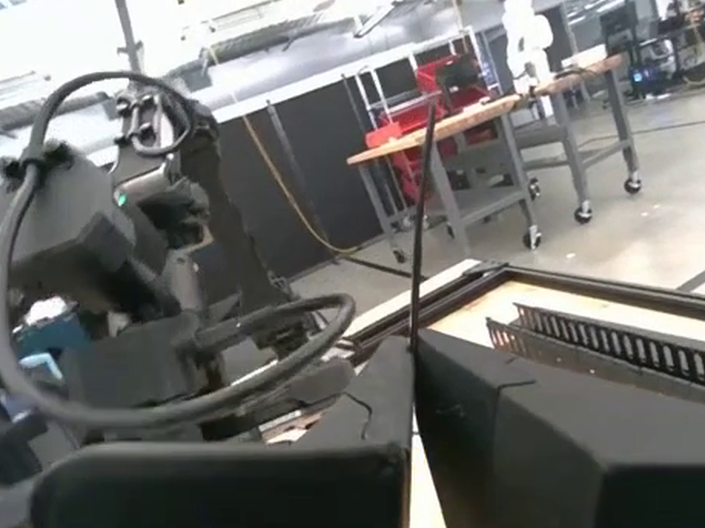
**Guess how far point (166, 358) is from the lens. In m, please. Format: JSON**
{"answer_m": 0.2}

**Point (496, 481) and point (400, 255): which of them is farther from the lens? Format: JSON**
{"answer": "point (400, 255)"}

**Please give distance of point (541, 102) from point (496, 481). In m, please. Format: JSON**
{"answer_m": 4.1}

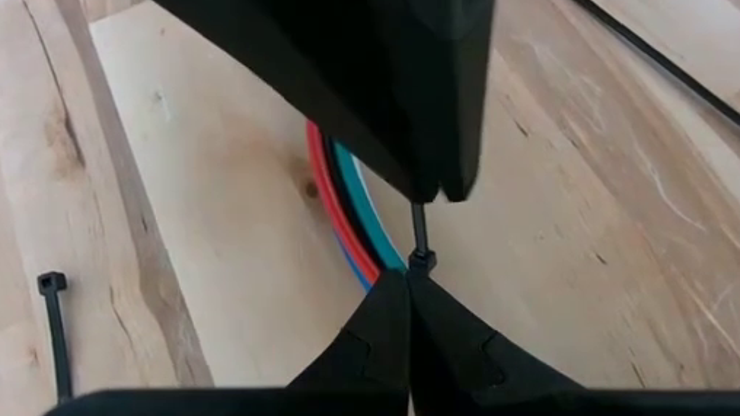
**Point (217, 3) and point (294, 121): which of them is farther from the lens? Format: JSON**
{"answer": "point (294, 121)"}

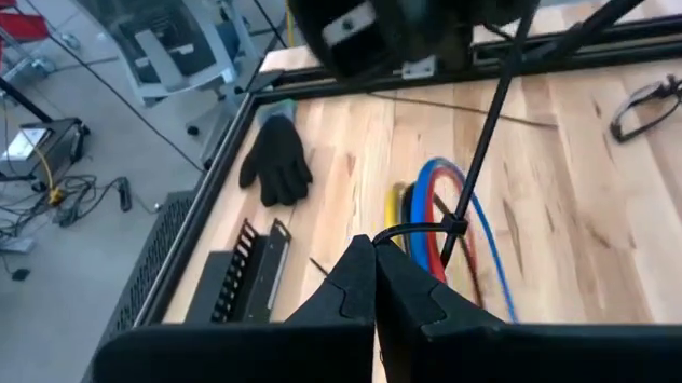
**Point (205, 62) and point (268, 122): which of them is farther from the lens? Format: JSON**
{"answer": "point (205, 62)"}

